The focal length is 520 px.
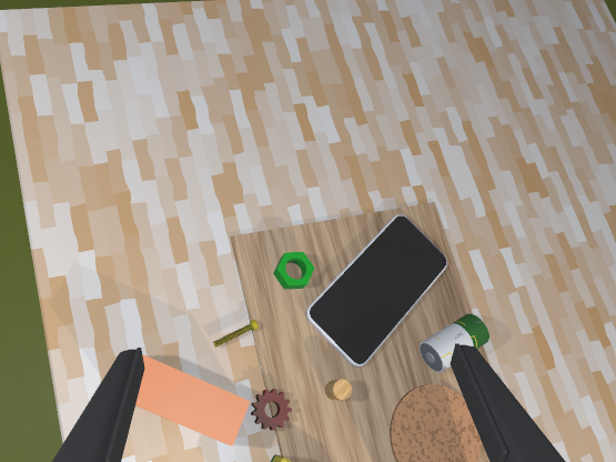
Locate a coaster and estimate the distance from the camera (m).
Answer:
(434, 438), 0.495 m

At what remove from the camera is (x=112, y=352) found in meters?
0.441

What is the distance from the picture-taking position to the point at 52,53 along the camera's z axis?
512 millimetres

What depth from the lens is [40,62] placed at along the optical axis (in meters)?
0.505

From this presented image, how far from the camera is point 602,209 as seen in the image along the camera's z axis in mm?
655

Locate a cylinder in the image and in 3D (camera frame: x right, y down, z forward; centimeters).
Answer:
[337, 390], at (2.6, 14.1, 46.3)

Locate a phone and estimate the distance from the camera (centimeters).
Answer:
(376, 290), 52.1 centimeters

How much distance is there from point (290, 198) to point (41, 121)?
9.79 inches

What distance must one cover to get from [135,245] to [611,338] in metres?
0.522

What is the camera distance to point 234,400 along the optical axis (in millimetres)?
420

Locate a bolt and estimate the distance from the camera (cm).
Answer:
[236,333], 46.9 cm

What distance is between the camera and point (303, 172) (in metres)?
0.551

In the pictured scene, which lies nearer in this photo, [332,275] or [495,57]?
[332,275]

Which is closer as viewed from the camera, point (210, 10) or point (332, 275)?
point (332, 275)

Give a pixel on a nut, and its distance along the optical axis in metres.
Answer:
(301,263), 0.505 metres

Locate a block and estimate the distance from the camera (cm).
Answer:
[191, 402], 40.9 cm

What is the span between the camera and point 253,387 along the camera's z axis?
0.467 m

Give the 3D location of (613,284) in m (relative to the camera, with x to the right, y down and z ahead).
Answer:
(0.353, 0.063, 0.623)

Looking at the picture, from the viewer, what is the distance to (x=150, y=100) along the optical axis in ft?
1.727

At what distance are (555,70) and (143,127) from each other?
53.7cm

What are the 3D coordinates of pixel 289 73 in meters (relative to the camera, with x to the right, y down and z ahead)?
(-0.022, -0.175, 0.585)

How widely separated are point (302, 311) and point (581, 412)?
0.316 meters
